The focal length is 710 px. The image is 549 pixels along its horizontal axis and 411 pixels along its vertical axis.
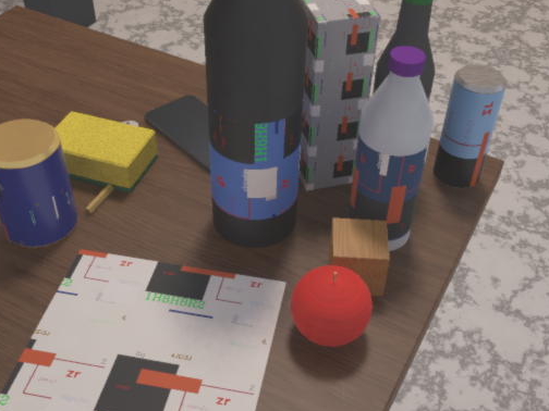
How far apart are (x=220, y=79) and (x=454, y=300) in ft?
4.014

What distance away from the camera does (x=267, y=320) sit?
2.131 feet

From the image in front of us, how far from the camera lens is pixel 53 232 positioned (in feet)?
2.305

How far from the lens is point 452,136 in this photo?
75.1 centimetres

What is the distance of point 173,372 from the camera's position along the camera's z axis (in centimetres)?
60.6

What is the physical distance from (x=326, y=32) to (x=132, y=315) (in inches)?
12.51

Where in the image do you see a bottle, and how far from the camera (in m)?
(255,91), 0.591 m

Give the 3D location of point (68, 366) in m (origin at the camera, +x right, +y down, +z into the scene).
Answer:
(-0.177, 0.139, 0.607)

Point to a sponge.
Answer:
[106, 151]

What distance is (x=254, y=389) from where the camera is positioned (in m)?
0.595

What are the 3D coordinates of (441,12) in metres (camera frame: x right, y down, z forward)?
(0.654, -0.756, 2.759)

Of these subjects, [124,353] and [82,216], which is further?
[82,216]

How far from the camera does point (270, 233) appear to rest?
70.8 cm

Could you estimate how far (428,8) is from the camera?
665mm

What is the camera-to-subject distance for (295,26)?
572mm

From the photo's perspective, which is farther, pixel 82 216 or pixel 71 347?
pixel 82 216

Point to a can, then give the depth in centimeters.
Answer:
(28,182), 65.2 centimeters

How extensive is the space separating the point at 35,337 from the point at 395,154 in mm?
361

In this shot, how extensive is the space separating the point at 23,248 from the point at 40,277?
4.7cm
